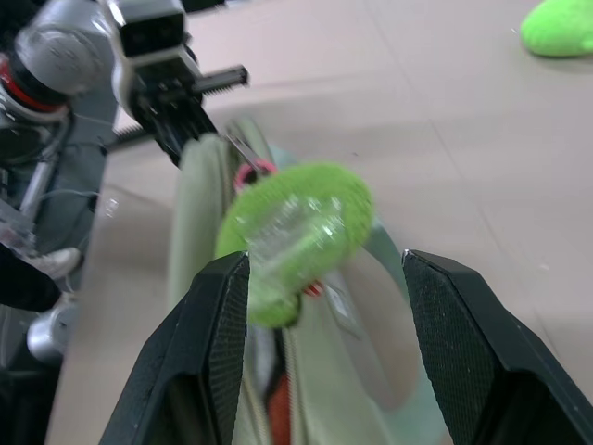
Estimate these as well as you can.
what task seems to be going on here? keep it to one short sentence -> two robot grippers seem to be handling an open pouch, maybe to put things in or take them out.
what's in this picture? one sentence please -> a view between two dark gripper fingers of a fuzzy bright green item over a pale green zippered pouch on a light table, with another robot arm's gripper at the pouch's far end.
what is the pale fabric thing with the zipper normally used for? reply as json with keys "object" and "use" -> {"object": "zippered pouch", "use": "holding and carrying small items"}
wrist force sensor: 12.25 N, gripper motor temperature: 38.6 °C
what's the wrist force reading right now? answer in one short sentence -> the wrist force sensor reads 12.25 N.
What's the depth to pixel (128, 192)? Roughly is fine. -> 42 cm
